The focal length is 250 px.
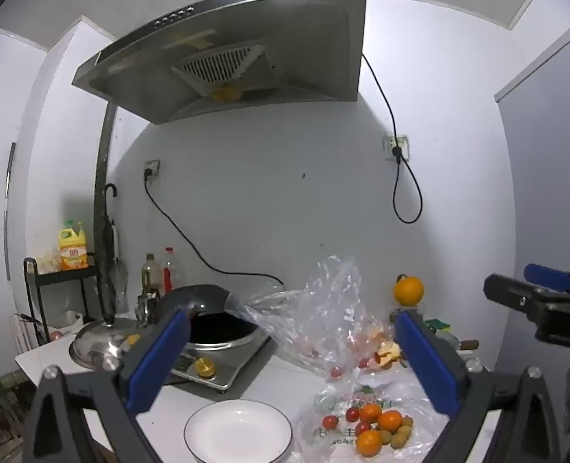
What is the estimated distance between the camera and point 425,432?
10.72 inches

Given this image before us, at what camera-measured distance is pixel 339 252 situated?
832 millimetres

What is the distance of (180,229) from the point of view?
95.7 cm

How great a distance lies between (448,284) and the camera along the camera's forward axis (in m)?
0.746

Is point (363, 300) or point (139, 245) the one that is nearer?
point (363, 300)

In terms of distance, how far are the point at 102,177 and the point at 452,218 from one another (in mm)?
1530

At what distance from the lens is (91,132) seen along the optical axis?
942 mm

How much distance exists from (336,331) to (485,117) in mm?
1024

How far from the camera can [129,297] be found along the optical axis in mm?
1017

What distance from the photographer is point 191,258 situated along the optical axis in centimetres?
94.4

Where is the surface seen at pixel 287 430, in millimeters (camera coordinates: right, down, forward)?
(1, 324, 312)

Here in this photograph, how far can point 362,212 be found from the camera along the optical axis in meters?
0.817

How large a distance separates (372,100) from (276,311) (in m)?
0.812

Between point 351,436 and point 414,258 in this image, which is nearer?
point 351,436

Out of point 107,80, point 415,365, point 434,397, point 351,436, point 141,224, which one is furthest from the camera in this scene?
point 141,224

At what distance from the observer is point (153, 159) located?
997mm

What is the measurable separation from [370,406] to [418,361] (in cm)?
38.4

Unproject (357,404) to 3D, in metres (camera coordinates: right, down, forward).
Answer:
(0.142, 0.340, 0.391)

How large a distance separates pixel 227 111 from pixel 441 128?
2.766ft

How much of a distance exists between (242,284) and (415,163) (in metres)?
0.767

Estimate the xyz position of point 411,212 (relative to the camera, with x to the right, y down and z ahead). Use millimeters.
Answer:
(433, -69, 782)

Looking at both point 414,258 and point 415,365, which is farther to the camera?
point 414,258

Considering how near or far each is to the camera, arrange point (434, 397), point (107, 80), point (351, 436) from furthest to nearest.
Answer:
point (107, 80) > point (351, 436) > point (434, 397)
